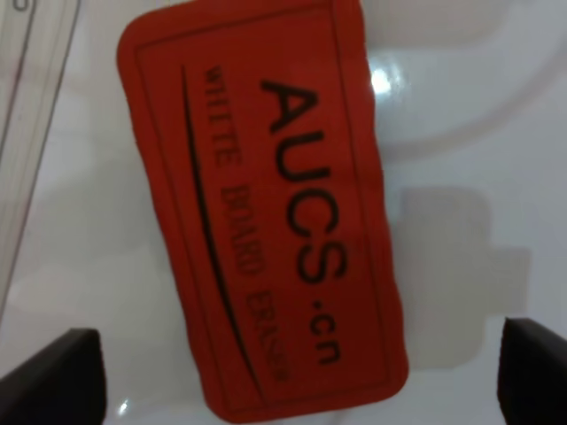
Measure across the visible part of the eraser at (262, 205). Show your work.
Physical size: about 5.4 cm
Endpoints: (158, 220), (383, 189)
Size in the image = sqrt((383 - 158)^2 + (220 - 189)^2) = 227 px
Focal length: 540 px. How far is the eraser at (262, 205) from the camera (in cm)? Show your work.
Distance = focal length * physical size / size in the image = 540 * 5.4 / 227 = 12.8 cm
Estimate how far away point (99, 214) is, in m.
0.155
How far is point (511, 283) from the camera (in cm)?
16.2
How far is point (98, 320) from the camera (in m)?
0.169
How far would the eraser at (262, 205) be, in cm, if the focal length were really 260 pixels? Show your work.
Distance = focal length * physical size / size in the image = 260 * 5.4 / 227 = 6.2 cm
